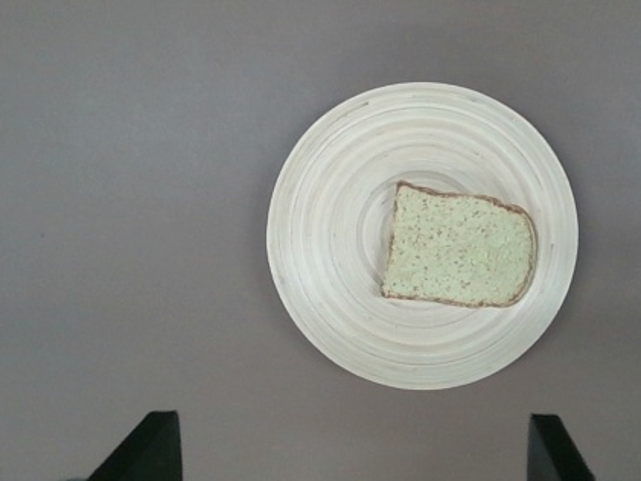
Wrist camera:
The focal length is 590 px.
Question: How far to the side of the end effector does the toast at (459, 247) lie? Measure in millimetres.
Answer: My estimate is 76 mm to the right.

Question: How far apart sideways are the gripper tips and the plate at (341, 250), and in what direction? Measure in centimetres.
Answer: Something like 4.1 cm to the left.

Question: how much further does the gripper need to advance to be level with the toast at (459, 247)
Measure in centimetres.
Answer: 41.9 cm more.

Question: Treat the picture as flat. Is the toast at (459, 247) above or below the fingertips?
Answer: The toast at (459, 247) appears above the fingertips in the picture.

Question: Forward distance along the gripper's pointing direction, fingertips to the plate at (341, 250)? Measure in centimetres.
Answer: I'd say 44.2 cm.

